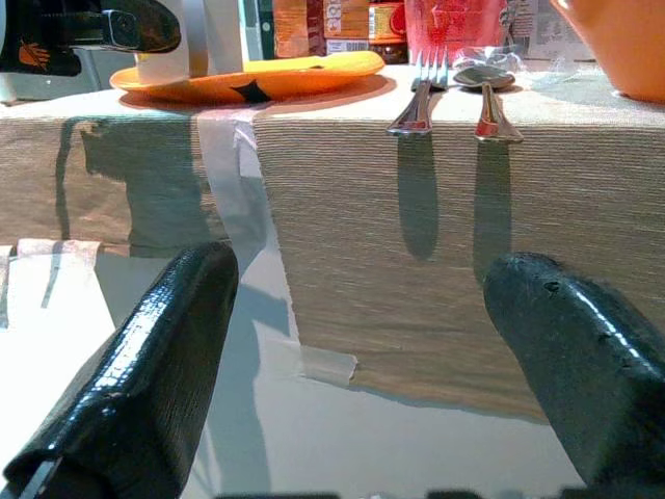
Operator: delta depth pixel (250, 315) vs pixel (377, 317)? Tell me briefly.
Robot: In this image, pixel (250, 315) is behind pixel (377, 317) by roughly 0.055 m.
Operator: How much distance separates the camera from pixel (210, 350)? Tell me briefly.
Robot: Looking through the camera, pixel (210, 350) is about 0.081 m away.
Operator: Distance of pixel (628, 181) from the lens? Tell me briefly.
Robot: Looking through the camera, pixel (628, 181) is about 0.193 m away.
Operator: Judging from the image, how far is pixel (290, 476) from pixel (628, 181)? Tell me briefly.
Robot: The real-world distance between pixel (290, 476) and pixel (628, 181) is approximately 0.416 m.
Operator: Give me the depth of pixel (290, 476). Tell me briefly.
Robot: The estimated depth of pixel (290, 476) from the camera is 0.447 m.
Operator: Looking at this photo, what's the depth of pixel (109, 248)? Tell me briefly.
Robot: From the viewpoint of this photo, pixel (109, 248) is 0.319 m away.
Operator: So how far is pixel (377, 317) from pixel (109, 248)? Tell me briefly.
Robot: The distance from pixel (377, 317) to pixel (109, 248) is 0.208 m.
